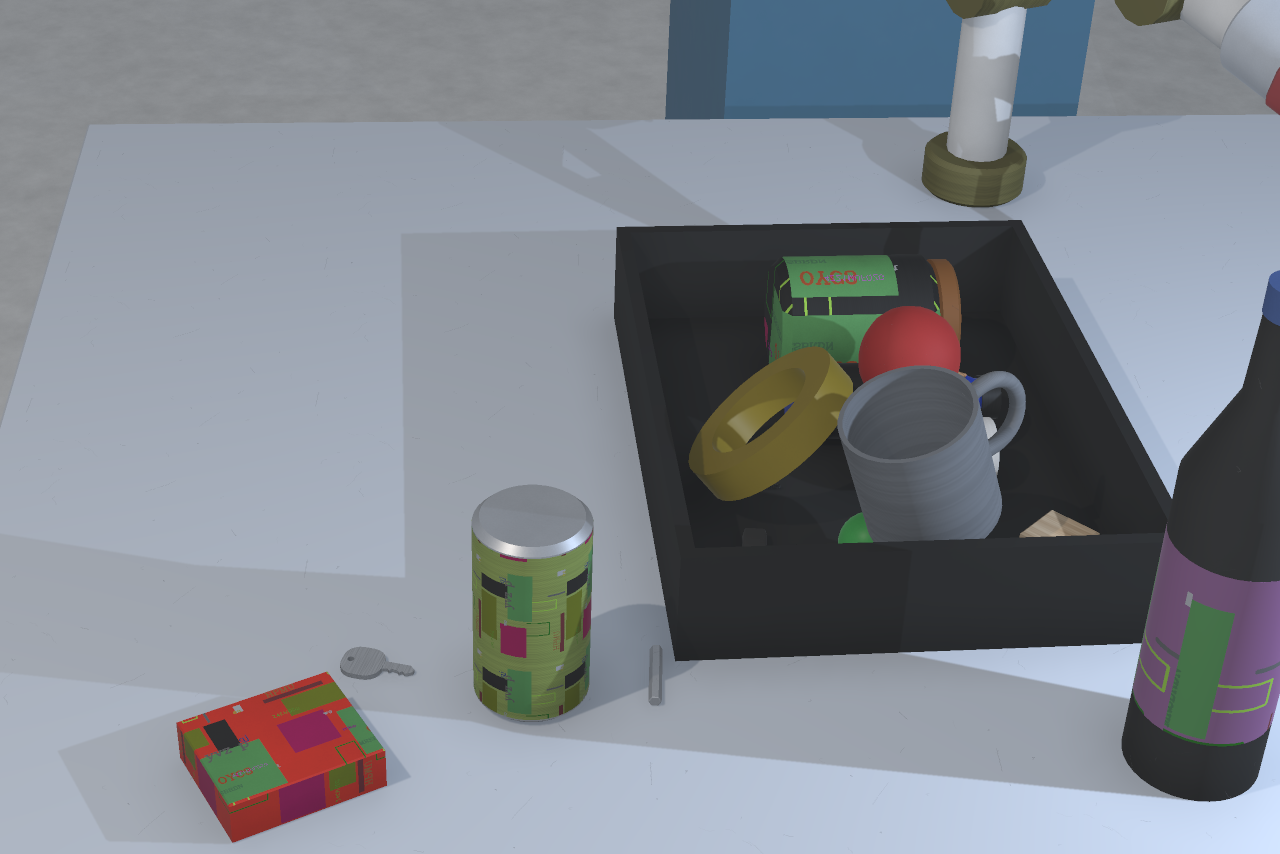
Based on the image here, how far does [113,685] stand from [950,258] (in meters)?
0.693

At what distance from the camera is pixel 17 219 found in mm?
3225

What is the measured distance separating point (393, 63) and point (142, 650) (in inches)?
105.07

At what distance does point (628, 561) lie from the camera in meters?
1.307

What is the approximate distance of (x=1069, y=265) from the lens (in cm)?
165.0

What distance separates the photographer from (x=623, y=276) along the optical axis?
4.846ft

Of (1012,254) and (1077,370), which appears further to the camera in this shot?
(1012,254)

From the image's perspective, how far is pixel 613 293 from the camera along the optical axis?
1.589 meters

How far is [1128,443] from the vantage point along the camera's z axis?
1.301m

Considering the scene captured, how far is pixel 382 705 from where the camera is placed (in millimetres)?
1186

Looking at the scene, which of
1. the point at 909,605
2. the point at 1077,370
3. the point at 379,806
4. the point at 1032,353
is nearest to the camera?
the point at 379,806

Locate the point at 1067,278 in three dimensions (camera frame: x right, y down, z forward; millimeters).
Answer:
(332, -115, 1633)

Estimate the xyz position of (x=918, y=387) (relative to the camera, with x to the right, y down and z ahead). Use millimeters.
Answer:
(166, -24, 1255)

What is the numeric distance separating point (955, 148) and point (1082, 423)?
16.04 inches

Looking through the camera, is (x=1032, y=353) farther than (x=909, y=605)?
Yes

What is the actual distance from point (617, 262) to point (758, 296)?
0.365 ft

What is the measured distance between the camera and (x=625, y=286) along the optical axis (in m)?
1.464
